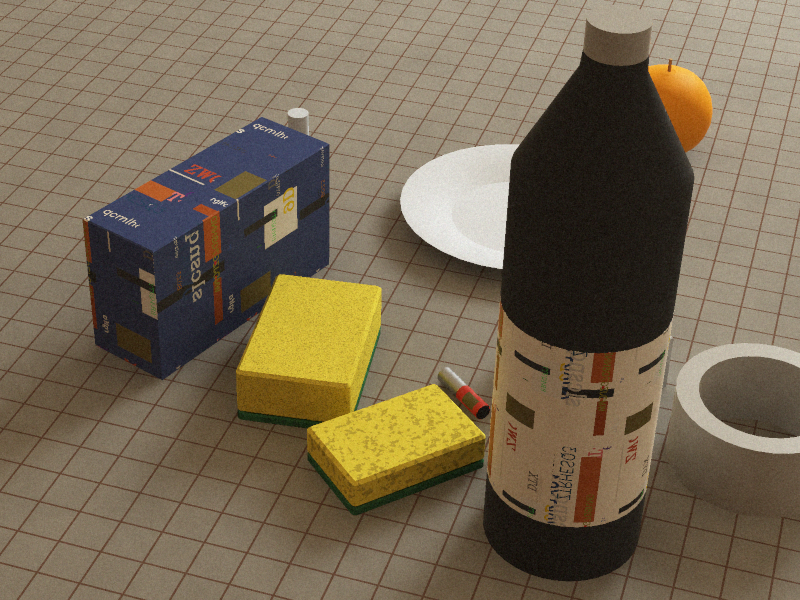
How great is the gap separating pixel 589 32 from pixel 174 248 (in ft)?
1.106

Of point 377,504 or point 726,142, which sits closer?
point 377,504

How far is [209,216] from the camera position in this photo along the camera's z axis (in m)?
0.974

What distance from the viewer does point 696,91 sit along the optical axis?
120.5cm

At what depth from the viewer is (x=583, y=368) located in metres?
0.780

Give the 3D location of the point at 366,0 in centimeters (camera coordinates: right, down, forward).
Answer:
(-3.1, -27.5, 146.4)

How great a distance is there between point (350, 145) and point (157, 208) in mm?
294

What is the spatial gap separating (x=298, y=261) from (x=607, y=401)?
338 millimetres

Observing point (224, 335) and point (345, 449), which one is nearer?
point (345, 449)

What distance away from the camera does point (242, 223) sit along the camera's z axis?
39.54 inches

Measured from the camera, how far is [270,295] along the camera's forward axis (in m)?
1.011

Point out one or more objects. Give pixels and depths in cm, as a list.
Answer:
- battery (463, 393): 98.0 cm
- bottle (586, 311): 76.0 cm

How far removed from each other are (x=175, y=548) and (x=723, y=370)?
340mm

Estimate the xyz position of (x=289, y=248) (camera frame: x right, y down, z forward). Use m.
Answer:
(-0.073, -0.034, 1.059)

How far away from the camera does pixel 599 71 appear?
2.366 ft

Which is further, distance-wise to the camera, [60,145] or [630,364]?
[60,145]

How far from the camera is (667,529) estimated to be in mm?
899

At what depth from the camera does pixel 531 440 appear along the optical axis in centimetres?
81.7
